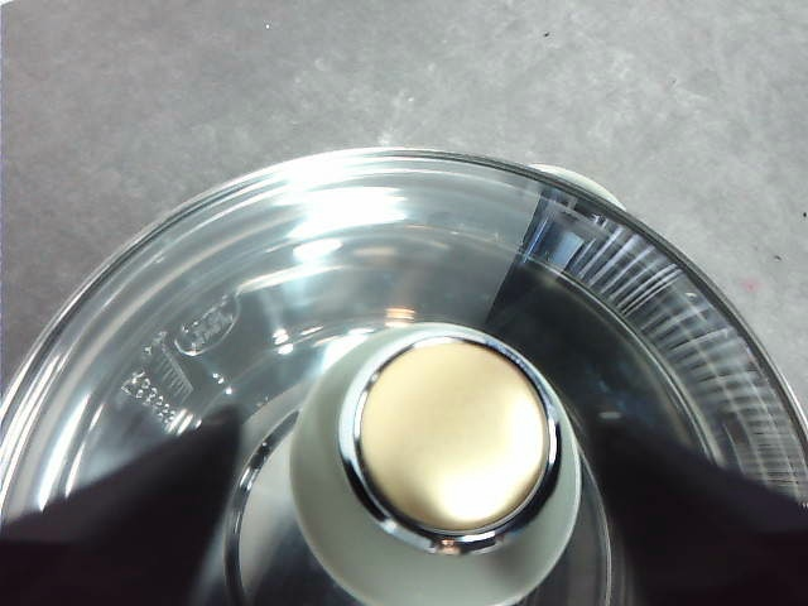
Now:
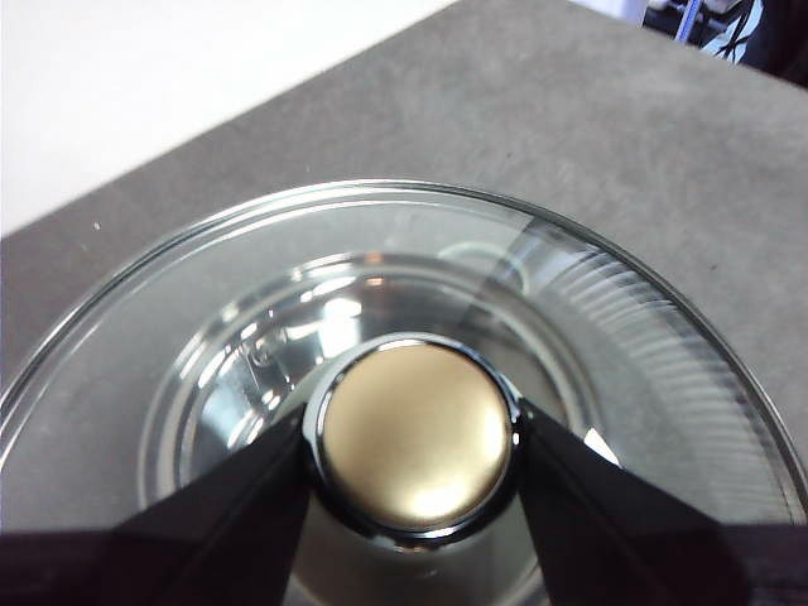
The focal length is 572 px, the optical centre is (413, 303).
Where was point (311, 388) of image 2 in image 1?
moved
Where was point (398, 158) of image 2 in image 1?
[396, 23]
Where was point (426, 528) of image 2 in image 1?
moved
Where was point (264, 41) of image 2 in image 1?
out of view
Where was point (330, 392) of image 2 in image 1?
moved
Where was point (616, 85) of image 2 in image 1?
out of view
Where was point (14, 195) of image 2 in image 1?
out of view
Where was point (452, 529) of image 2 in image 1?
moved
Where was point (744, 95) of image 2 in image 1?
out of view
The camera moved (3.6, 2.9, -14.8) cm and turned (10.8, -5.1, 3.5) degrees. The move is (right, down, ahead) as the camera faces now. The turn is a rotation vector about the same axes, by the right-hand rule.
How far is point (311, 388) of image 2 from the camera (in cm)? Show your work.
Same point in image 1: it moved, so can't triangulate
Depth ≈ 14.2 cm
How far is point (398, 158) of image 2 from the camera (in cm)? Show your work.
Same point in image 1: (396, 23)
Lens distortion: small
Without the rotation = (396, 23) rotated by (-10.8, 5.1, -3.5) degrees = (434, 147)
Disparity in x = 434 − 398 = 36 px
Pixels from centre = 434 − 413 = 21 px
Depth = (focal length × move right − pixels from centre × move ahead) ÷ disparity = (572 × 3.6 − 21 × (-14.8)) ÷ 36 = (2059.2 − (-310.8)) ÷ 36 = 2370 ÷ 36 = 65.8 cm
